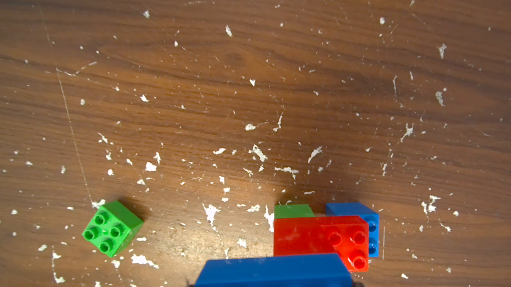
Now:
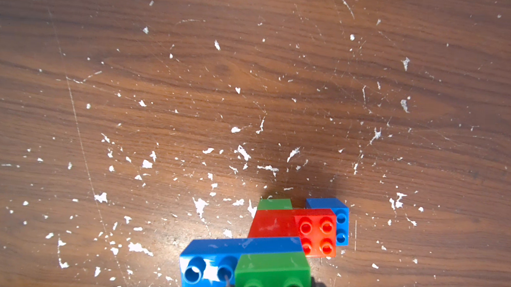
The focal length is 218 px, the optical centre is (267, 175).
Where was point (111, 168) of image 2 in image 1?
[110, 172]
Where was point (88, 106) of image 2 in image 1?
[82, 102]
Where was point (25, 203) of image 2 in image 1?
[14, 212]
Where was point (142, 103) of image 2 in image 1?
[143, 98]
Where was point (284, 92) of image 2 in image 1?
[305, 84]
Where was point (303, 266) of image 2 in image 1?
moved
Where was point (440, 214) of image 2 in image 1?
[477, 218]
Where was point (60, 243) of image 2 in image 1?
[55, 256]
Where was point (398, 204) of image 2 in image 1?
[431, 207]
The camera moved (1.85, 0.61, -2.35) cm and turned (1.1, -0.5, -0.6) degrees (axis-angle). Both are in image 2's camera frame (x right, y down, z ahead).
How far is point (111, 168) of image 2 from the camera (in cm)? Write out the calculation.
In image 1: (110, 172)
Lens distortion: small
Corrected for the turn = (110, 172) rotated by (-1.1, 0.5, 0.6) degrees = (113, 175)
Shift in y = 175 - 168 = 7 px, too small to triangulate
Depth ≈ 22.6 cm
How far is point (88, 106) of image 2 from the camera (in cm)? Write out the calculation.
In image 1: (82, 102)
Lens distortion: small
Corrected for the turn = (82, 102) rotated by (-1.1, 0.5, 0.6) degrees = (87, 105)
Shift in x = 87 - 88 = -1 px, too small to triangulate
Depth ≈ 22.1 cm
